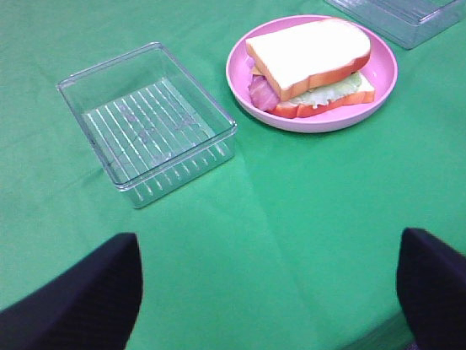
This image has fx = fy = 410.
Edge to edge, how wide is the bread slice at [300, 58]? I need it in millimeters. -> Just about 133 mm.
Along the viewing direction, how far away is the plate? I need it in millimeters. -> That's 522 mm.
